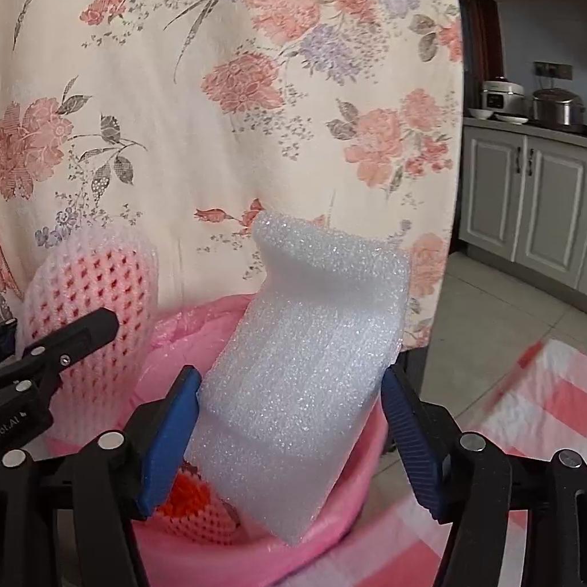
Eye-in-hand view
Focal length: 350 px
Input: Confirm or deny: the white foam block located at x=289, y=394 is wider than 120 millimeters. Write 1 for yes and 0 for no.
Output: 0
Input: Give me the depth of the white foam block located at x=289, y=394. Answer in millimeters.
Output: 102
